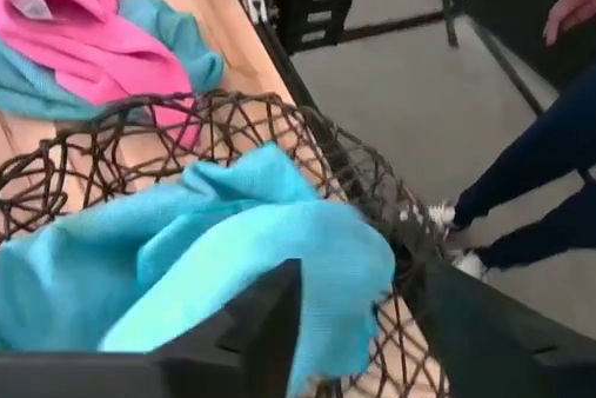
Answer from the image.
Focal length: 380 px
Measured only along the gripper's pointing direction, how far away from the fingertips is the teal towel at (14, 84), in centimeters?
24.3

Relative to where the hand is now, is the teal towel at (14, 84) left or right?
left

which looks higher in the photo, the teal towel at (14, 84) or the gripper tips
the teal towel at (14, 84)

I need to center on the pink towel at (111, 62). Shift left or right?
left

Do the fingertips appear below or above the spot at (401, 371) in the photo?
above

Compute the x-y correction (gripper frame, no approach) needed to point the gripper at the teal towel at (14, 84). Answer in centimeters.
left by 28.5, up by 4.9

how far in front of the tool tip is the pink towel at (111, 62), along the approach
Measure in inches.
10.4

